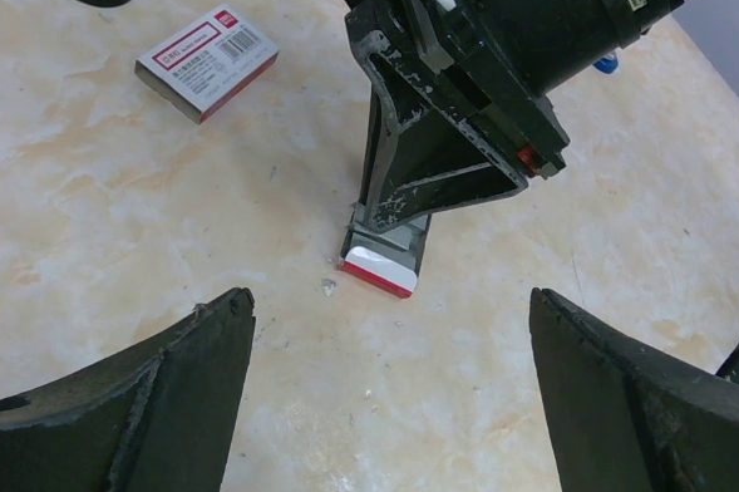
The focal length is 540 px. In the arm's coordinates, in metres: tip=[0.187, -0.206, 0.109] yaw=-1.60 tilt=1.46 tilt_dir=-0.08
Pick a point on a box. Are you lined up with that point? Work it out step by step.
Box: at (202, 65)
Where the gripper would land if lowered straight down: (287, 397)
Gap right in the image ≈ -0.066 m
Gap up in the image ≈ 0.150 m
Image right, in the arm's axes = (cos(yaw), sin(yaw)) = (cos(-1.60), sin(-1.60)) = (-0.029, -1.000)
Image up, in the arm's axes = (-sin(yaw), cos(yaw)) = (1.000, -0.029)
Move = gap right × image right + gap up × image up = -0.066 × (-0.029, -1.000) + 0.150 × (1.000, -0.029) = (0.152, 0.062) m
Goal = tip + move = (0.187, -0.206) + (0.152, 0.062) = (0.339, -0.144) m
Length of the move = √(0.152² + 0.062²) = 0.164 m
Lined up (within 0.02 m)? 0.164 ≥ 0.02, so no
